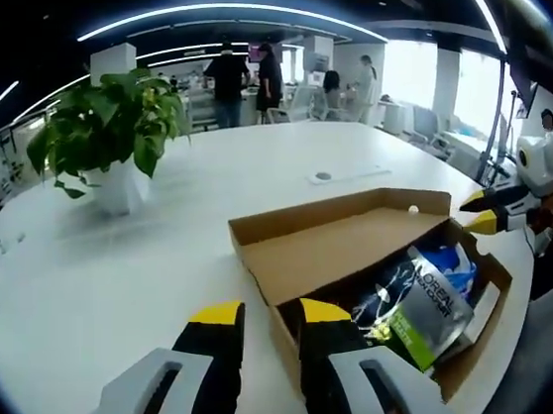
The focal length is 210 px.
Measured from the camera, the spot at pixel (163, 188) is 46.3 cm away.
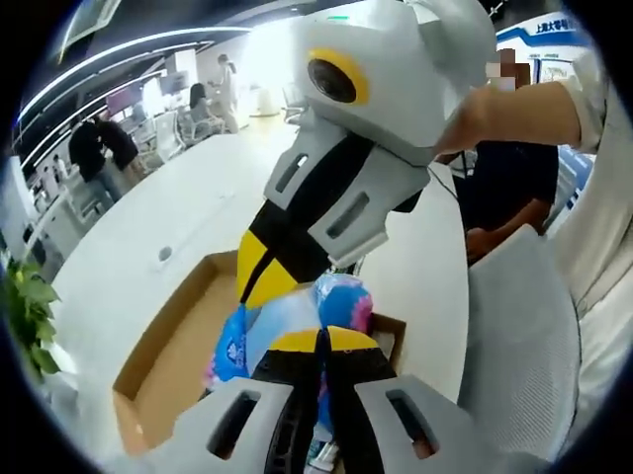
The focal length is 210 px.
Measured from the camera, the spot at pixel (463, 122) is 9.1 cm away.
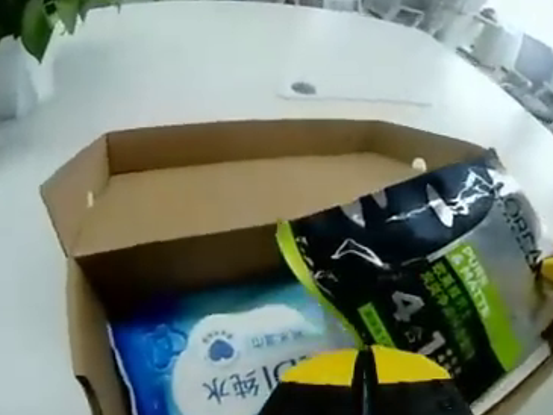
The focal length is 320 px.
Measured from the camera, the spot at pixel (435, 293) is 13.1 cm away.
